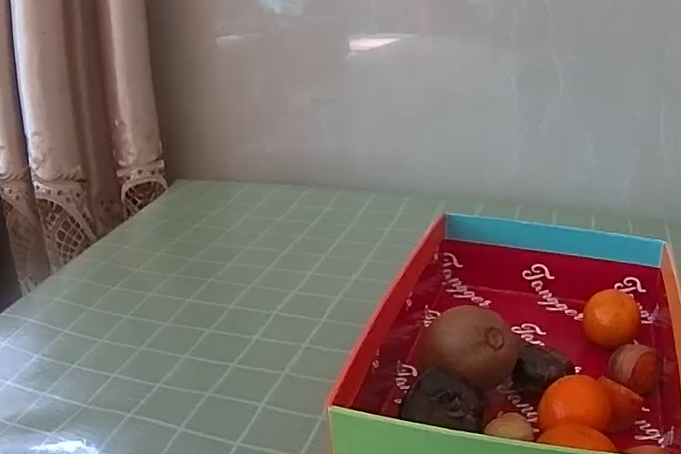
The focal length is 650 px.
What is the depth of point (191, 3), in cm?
64.6
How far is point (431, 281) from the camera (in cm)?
44.4
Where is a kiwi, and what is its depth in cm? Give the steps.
Location: (473, 343)
Endpoints: (426, 328), (515, 362)
Span in the image = sqrt((515 - 426)^2 + (362 - 328)^2) = 95 px
Actual span: about 5.0 cm
Depth = focal length * actual span / span in the image = 650 * 5.0 / 95 = 34.2 cm
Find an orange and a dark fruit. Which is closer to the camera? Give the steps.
Orange: at (608, 316), depth: about 39.6 cm
Dark fruit: at (439, 398), depth: about 31.9 cm
Comparison: 31.9 < 39.6
Answer: dark fruit
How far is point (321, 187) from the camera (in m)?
0.718
